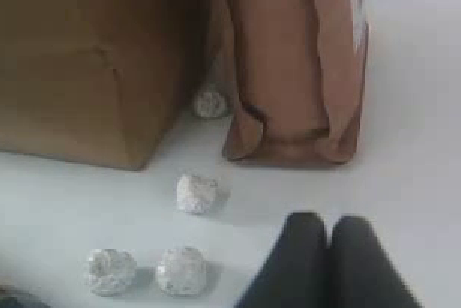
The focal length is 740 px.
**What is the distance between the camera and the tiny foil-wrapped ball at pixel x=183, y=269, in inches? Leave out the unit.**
12.2

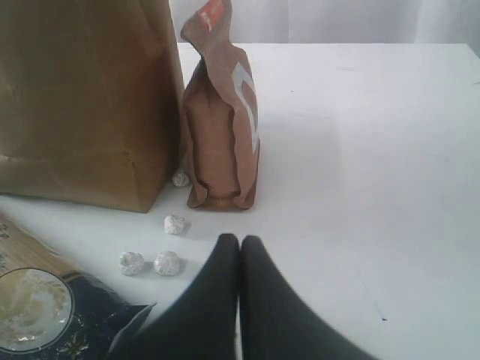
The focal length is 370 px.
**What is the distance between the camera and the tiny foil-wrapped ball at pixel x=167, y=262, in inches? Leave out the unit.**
12.2

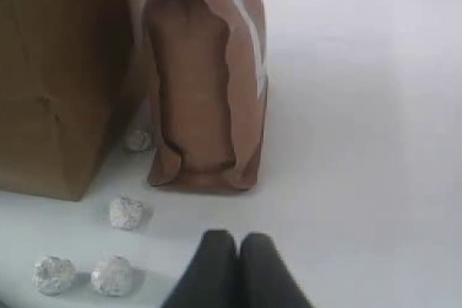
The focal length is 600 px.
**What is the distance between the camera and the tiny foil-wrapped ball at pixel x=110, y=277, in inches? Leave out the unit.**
12.1

